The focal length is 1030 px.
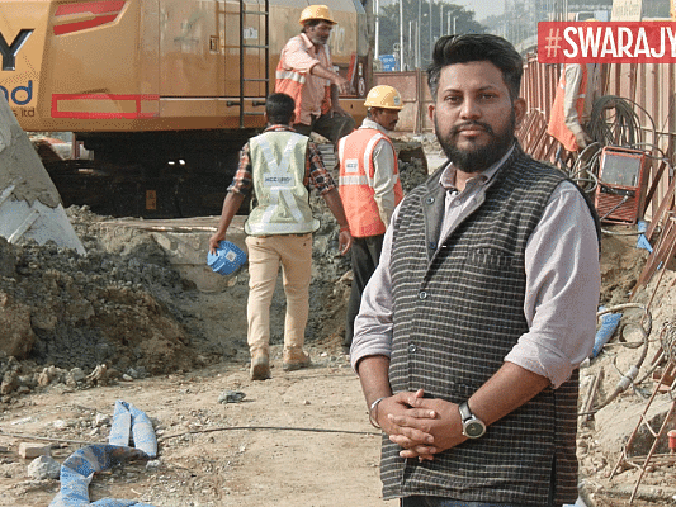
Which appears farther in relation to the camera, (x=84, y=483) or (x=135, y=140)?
(x=135, y=140)

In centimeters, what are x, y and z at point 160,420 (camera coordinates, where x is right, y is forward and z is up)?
(-112, 645, -105)

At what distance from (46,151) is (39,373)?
7.68 m

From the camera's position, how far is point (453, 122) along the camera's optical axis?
8.20ft

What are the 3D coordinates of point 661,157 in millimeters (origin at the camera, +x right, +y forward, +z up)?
(3025, 9619, 896)

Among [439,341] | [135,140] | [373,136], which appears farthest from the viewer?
[135,140]

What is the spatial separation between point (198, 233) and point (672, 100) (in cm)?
474

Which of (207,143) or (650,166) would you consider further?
(207,143)

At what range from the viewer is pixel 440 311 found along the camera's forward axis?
2421 mm

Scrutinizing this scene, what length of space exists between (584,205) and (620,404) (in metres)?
3.88

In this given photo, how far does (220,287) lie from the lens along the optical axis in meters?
10.1

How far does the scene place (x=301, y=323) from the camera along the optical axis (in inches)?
303

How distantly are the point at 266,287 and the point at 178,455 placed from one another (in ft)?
6.18

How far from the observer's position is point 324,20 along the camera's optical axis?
9.94 m

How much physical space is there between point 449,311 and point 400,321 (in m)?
0.18

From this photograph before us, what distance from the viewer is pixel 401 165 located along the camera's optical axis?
48.0 feet

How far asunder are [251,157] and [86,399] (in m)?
2.01

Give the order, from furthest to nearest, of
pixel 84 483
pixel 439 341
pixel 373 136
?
1. pixel 373 136
2. pixel 84 483
3. pixel 439 341

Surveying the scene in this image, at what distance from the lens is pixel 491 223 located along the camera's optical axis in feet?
7.87

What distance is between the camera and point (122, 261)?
961 cm

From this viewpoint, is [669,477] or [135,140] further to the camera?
[135,140]

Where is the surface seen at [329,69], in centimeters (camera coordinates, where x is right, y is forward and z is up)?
(-9, 1021, 183)

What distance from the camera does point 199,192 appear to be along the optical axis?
1384 centimetres
